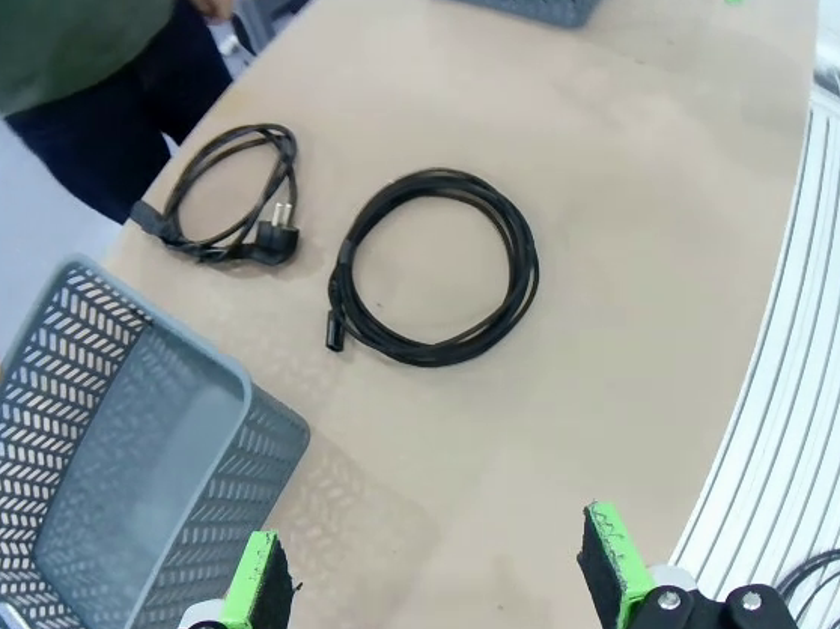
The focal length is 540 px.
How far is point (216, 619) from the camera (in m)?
0.096
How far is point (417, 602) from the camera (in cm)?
37.4
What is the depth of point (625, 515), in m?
0.374
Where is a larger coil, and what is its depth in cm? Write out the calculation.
Pixel: (437, 286)
Edge pixels: (340, 248), (536, 288)
Apparent span = √((536 − 340)² + (288 − 248)²) = 200 px
Real span ≈ 16.2 cm
Distance = focal length × real span / apparent span = 540 × 16.2 / 200 = 43.7 cm
